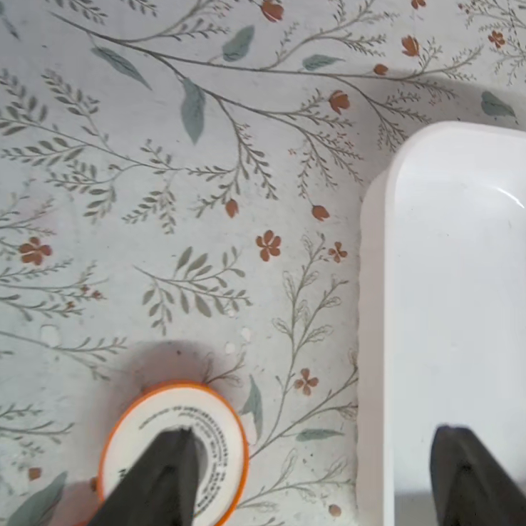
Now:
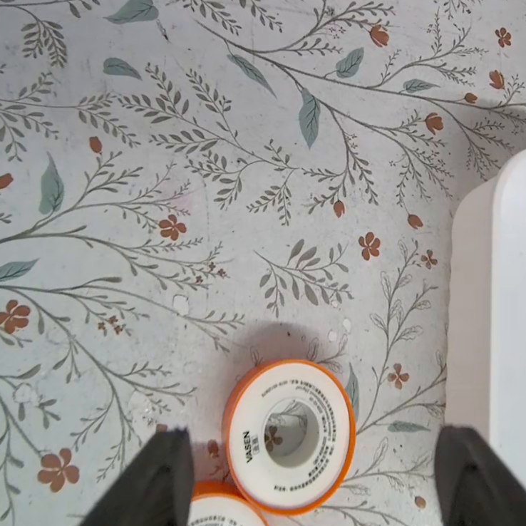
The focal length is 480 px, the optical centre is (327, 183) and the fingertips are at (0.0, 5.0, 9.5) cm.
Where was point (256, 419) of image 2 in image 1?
[133, 454]
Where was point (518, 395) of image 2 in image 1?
[433, 386]
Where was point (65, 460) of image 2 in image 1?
out of view
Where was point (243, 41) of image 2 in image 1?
[109, 31]
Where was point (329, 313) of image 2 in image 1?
[225, 323]
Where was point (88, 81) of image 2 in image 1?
out of view
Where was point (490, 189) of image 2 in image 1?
[387, 174]
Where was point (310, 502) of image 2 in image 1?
out of view
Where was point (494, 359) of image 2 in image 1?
[390, 362]
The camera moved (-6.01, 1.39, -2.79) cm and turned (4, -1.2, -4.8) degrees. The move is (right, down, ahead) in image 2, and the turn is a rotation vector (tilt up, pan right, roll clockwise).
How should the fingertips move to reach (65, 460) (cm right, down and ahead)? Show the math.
In image 1: out of view, so can't triangulate
Estimated depth ≈ 23.9 cm
Right of the camera ≈ -13.0 cm
Down from the camera ≈ 12.9 cm
From the fingertips = (right, down, depth) − fingertips = (-13.0, 12.9, 23.9) − (0.0, 5.0, 9.5) = (-13.0, 7.9, 14.4) cm
Between the fingers? no
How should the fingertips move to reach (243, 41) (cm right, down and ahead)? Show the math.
In image 1: (109, 31)
Lens distortion: small
With the camera's turn undone = (109, 31) rotated by (-4, 1.2, 4.8) degrees = (137, 52)
Shift in x = 137 − 243 = -106 px
Pixels from centre = 137 − 327 = -190 px
Depth = (focal length × move right − pixels from centre × move ahead) ÷ shift = (480 × (-6.01) − (-190) × (-2.79)) ÷ (-106) = (-2884.8 − 530.1) ÷ (-106) = -3414.9 ÷ (-106) = 32.2 cm
Right of the camera ≈ -5.6 cm
Down from the camera ≈ -8.9 cm
From the fingertips = (right, down, depth) − fingertips = (-5.6, -8.9, 32.2) − (0.0, 5.0, 9.5) = (-5.6, -13.9, 22.7) cm
Between the fingers? no
